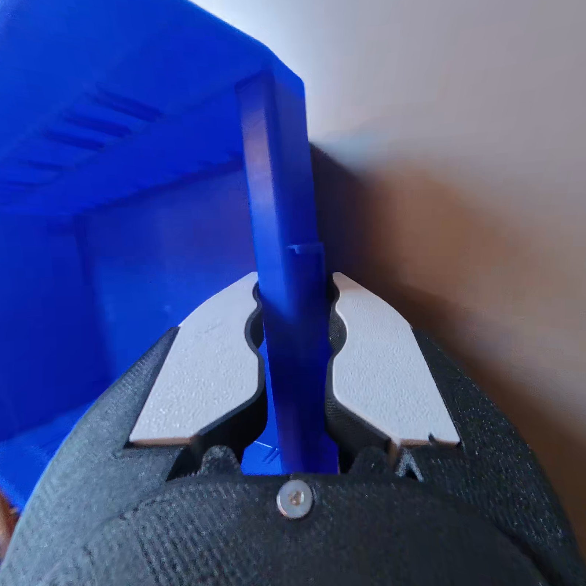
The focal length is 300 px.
Compared with pixel 259,319, is the empty blue bin at 97,211 closer to the camera? Write 1 for yes and 0 for no.
=> 0
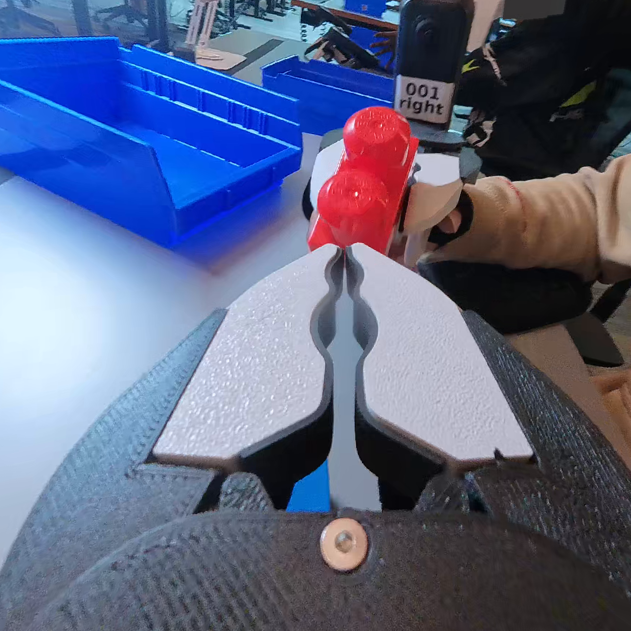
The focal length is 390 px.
Compared with pixel 478,408, is the red block at 359,191 closer to the camera? Write 1 for yes and 0 for no.
=> 0
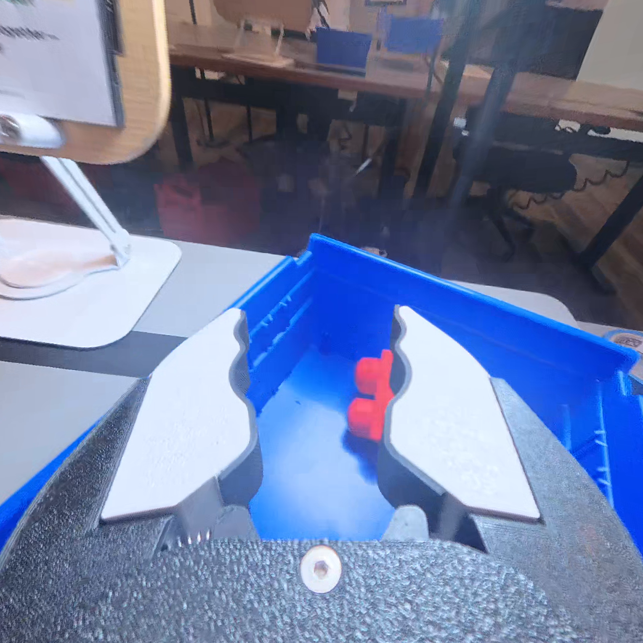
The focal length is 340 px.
Compared with pixel 546,605, is the blue bin at 485,322 closer to the camera? Write 1 for yes and 0 for no.
=> 0
